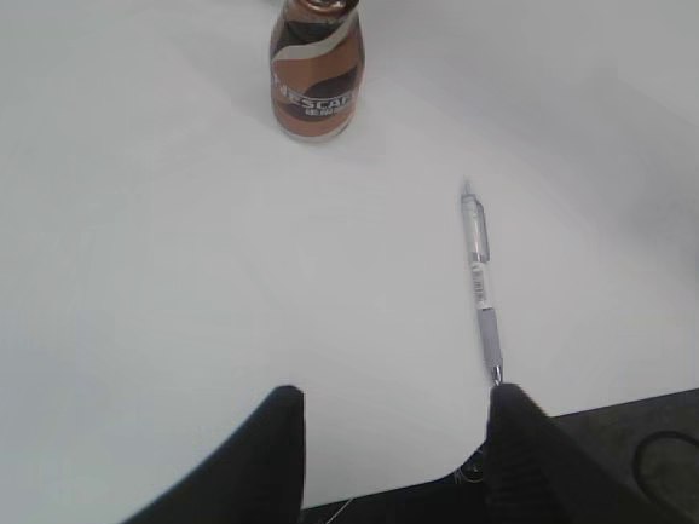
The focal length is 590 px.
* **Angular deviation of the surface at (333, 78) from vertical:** 12 degrees
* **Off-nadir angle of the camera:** 15 degrees
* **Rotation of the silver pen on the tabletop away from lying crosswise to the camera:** 85 degrees
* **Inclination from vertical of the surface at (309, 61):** 13 degrees
